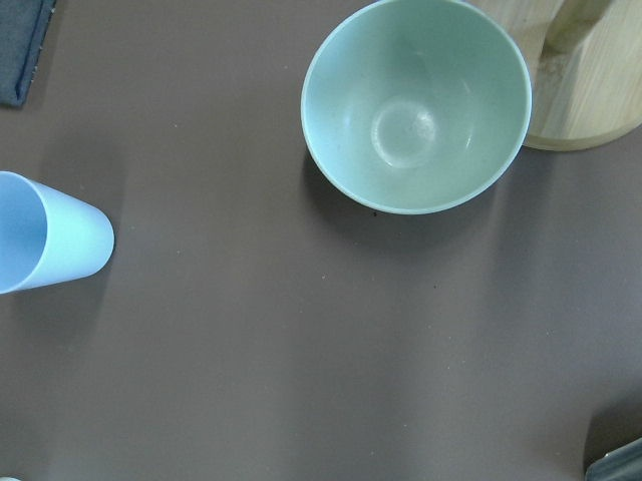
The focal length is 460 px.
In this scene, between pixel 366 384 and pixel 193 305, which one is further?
pixel 193 305

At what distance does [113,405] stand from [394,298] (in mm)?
228

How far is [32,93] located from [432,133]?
1.073 feet

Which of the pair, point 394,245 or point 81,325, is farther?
point 81,325

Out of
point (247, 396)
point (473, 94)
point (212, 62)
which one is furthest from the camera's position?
point (212, 62)

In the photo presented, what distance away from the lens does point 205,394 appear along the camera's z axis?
1.122 feet

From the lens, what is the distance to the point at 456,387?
0.314 m

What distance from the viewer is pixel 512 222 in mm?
315

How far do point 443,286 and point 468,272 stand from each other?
19mm

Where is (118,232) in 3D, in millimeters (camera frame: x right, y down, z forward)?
(-159, -5, 363)

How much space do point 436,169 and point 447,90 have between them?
55mm

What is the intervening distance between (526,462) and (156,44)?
40.7 centimetres

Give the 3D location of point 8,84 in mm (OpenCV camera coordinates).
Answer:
(-254, -125, 374)

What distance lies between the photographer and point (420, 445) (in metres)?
0.315

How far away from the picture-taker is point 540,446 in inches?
11.92

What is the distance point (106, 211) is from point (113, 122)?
7.2 cm

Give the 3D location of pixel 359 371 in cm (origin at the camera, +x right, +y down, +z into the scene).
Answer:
(2.6, 9.3, 32.5)

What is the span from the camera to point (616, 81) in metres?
0.301

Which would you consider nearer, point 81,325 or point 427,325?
point 427,325

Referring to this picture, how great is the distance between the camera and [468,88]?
1.003ft

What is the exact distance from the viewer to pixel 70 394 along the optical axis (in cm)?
36.0

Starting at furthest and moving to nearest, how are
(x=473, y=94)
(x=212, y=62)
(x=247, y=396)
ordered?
(x=212, y=62) > (x=247, y=396) > (x=473, y=94)

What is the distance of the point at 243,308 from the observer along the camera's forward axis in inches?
13.46
